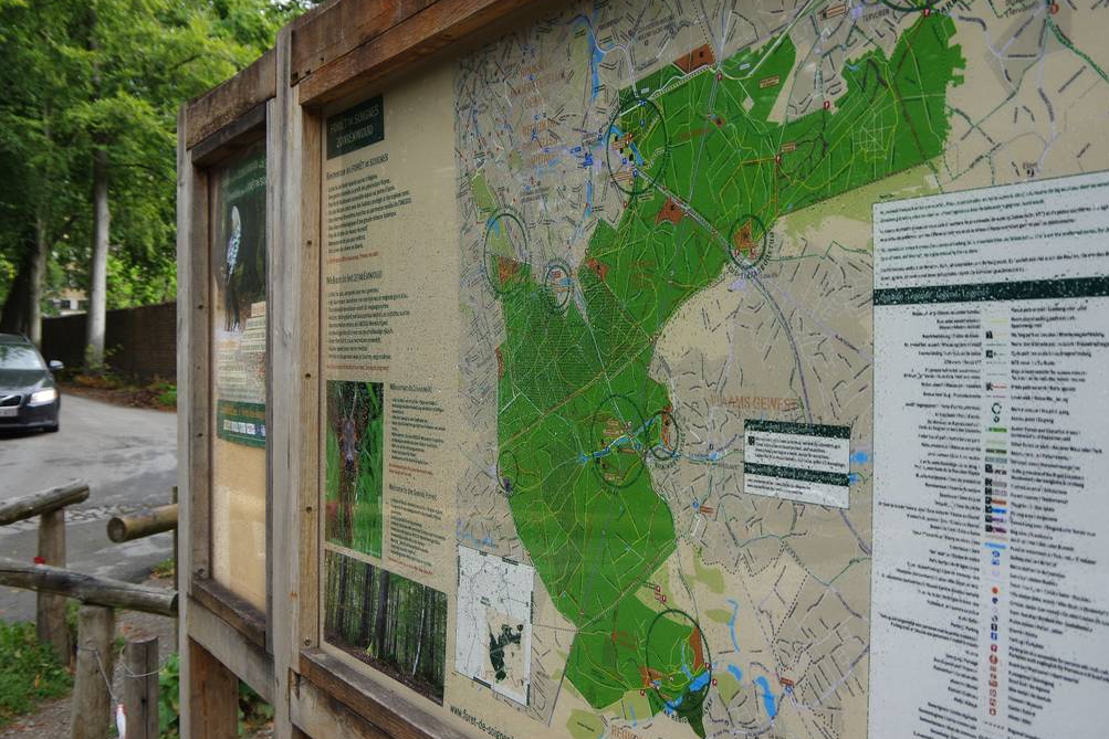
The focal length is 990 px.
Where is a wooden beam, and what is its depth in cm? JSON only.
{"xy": [24, 577], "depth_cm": 392.4}
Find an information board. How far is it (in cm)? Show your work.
Location: (240, 379)
Edge pixels: (240, 156), (244, 599)
Apparent size = √((244 − 240)² + (599 − 156)²) = 443 px
True size ≈ 104.5 cm
Depth = focal length × true size / apparent size = 990 × 104.5 / 443 = 233.5 cm
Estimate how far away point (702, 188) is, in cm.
135.9
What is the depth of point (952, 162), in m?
1.179
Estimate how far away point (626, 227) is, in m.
1.441
